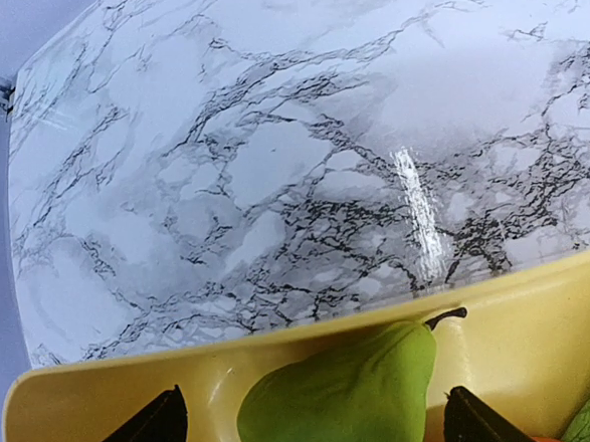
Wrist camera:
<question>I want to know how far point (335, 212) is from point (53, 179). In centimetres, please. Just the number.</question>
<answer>22.8</answer>
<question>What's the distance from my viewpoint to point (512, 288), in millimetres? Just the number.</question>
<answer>135</answer>
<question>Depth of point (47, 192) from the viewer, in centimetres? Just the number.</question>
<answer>23.0</answer>
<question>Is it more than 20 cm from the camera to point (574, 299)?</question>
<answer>no</answer>
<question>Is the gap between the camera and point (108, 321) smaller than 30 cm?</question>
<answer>yes</answer>
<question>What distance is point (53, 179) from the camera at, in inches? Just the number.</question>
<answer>9.0</answer>
